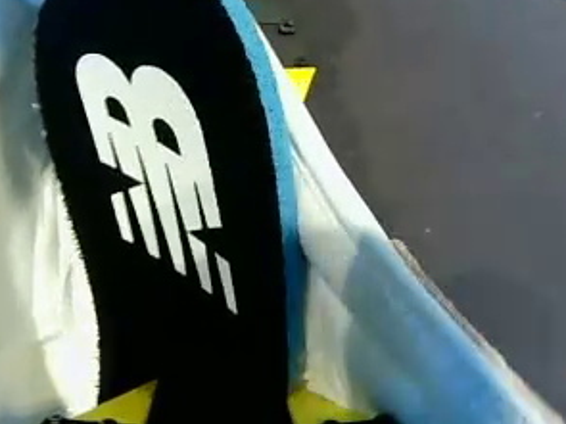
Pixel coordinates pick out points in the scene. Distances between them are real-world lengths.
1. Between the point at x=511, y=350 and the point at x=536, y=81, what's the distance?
15.4 centimetres
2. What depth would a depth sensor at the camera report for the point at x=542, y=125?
18.7 centimetres
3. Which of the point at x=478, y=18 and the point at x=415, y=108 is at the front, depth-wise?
the point at x=415, y=108
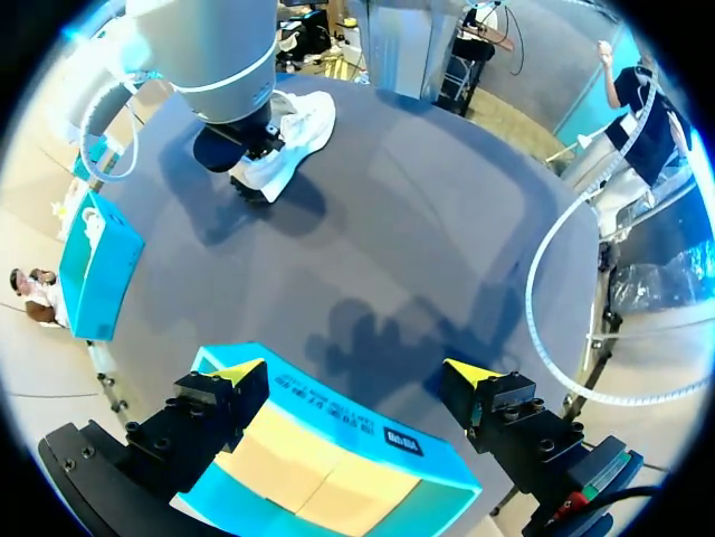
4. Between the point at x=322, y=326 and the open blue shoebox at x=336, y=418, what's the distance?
14.9 centimetres
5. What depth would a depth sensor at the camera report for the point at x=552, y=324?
33.0 centimetres
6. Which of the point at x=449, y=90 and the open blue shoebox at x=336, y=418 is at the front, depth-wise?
the open blue shoebox at x=336, y=418
